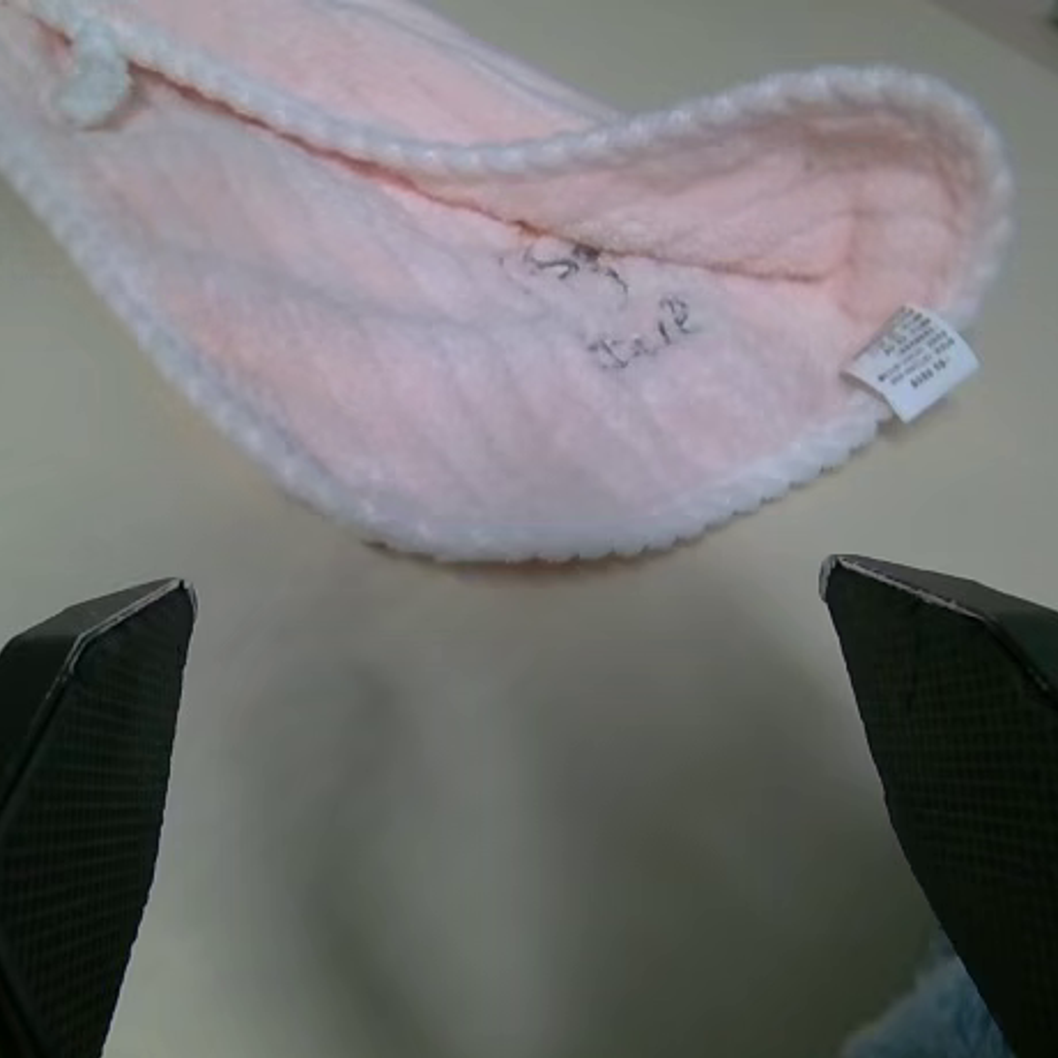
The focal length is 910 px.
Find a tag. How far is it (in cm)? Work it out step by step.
Position in the image: (909, 359)
Edge pixels: (881, 400), (948, 327)
Size in pixels = sqrt((948 - 881)**2 + (400 - 327)**2) = 99 px
Real size ~ 2.3 cm
Depth = focal length * real size / size in pixels = 910 * 2.3 / 99 = 21.1 cm
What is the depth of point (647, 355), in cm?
20.9
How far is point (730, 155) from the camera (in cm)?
20.4
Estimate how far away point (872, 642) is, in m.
0.092
